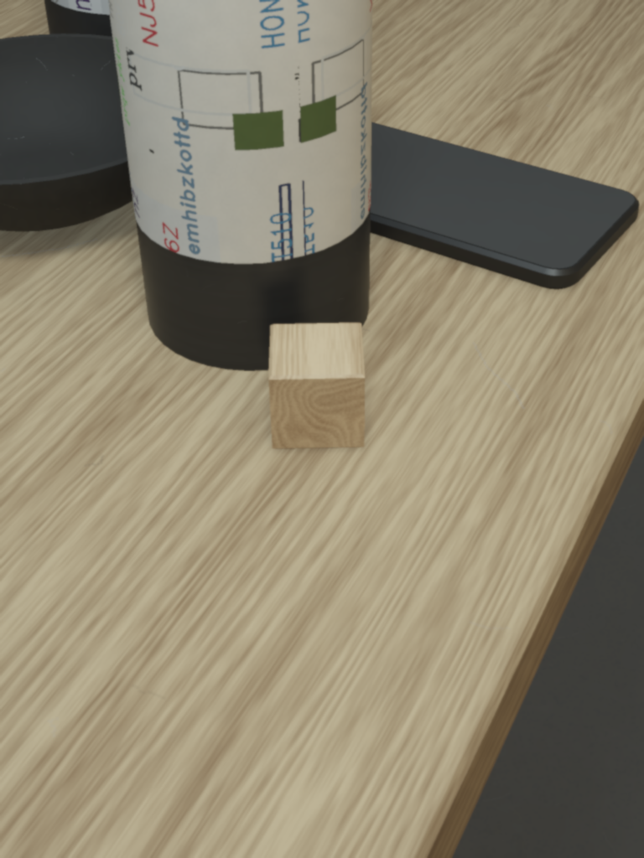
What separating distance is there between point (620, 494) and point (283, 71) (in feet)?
4.615

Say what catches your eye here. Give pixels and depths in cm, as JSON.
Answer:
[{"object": "block", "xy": [317, 385], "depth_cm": 35.1}]

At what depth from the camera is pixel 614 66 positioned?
0.579 m

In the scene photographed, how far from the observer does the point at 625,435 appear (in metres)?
0.371

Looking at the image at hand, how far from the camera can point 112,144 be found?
51.2 cm

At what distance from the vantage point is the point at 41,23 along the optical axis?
634 millimetres

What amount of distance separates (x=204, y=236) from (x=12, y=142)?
185 millimetres

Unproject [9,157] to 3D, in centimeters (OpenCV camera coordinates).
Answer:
(-12.8, -11.1, 50.8)

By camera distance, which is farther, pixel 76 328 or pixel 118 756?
pixel 76 328

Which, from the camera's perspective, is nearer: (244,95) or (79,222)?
(244,95)

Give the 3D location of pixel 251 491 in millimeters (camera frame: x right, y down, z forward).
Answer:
(-20, 18, 352)

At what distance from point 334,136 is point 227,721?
169 millimetres

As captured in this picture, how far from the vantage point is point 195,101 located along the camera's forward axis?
1.119 feet

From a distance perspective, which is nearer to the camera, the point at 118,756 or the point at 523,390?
the point at 118,756

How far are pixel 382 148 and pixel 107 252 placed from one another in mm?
122

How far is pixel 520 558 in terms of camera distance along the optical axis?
32.9 centimetres

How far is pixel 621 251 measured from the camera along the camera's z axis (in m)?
0.450

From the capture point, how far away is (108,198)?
44.0 centimetres
